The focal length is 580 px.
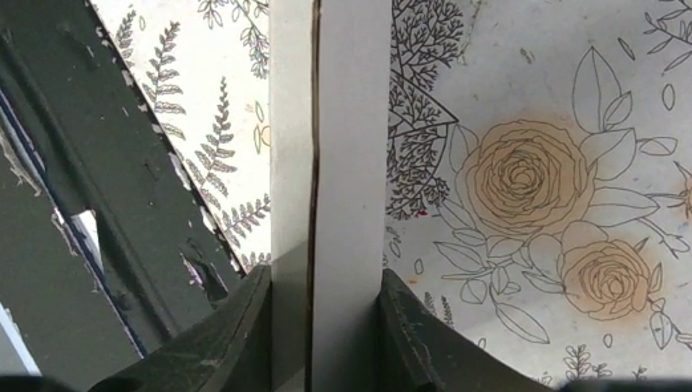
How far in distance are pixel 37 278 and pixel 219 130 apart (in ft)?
0.377

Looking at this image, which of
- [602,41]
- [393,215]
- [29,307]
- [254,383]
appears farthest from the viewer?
[29,307]

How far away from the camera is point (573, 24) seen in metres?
0.178

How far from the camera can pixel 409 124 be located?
0.197 metres

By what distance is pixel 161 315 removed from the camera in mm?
239

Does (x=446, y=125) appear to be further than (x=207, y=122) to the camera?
No

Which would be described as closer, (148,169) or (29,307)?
(148,169)

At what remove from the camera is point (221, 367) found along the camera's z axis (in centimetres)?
7.9

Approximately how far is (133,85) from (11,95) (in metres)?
0.063

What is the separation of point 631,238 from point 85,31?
216 millimetres

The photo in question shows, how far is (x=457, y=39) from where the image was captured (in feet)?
0.618

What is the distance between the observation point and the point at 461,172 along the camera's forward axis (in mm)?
195

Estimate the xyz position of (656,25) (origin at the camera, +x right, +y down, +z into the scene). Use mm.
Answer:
(91, -50, 172)

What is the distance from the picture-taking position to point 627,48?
17.5 centimetres

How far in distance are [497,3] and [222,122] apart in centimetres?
10.6

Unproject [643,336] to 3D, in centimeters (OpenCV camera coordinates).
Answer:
(9.6, 4.5, 18.6)

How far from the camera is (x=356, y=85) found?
0.121 metres

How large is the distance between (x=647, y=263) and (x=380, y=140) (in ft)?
0.359

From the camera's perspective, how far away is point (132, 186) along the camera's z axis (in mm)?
234

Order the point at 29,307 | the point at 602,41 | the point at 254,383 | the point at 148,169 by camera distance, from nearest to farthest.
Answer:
the point at 254,383 → the point at 602,41 → the point at 148,169 → the point at 29,307

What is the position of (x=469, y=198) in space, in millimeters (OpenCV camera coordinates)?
(41, 1, 195)

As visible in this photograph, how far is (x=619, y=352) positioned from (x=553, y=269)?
3.5 cm

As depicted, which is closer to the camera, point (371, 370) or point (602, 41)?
point (371, 370)
